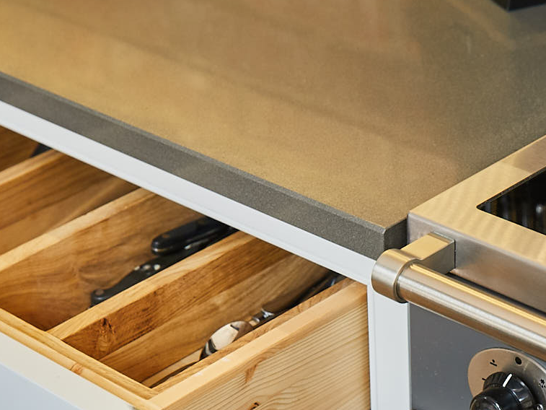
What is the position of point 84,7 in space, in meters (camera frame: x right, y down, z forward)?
(-0.18, -0.19, 1.18)

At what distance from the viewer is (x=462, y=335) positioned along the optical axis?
2.58 feet

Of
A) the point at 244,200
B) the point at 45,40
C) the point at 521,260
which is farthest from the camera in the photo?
the point at 45,40

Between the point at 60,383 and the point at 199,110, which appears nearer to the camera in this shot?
the point at 60,383

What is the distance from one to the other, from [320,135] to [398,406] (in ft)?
0.70

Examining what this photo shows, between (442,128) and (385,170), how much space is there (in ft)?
0.27

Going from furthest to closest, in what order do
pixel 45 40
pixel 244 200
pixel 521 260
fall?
pixel 45 40 → pixel 244 200 → pixel 521 260

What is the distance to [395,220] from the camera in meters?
0.80

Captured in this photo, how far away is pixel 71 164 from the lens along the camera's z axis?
118 cm

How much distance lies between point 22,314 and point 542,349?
1.55 ft

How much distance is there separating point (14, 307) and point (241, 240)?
195 mm

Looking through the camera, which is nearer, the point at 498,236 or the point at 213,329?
the point at 498,236

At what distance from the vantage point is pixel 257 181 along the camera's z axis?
0.87m

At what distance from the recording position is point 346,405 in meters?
0.90

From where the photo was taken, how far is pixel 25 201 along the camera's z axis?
1.14 m

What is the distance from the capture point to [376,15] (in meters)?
1.14

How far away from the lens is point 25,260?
0.99 metres

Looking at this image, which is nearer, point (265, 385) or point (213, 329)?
point (265, 385)

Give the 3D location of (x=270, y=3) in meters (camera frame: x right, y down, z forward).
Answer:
(0.00, -0.19, 1.17)

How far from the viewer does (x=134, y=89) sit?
1.02m

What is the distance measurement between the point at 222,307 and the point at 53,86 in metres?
0.23

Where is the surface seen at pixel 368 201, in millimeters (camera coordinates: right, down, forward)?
(65, -3, 830)

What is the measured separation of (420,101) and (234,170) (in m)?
0.18
